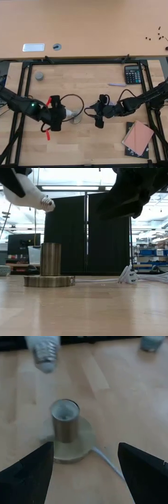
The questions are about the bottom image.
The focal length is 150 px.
Q1. Is the socket located at (65, 420) positioned less than 40 mm from the arm's fingertips? True or false?
A1. false

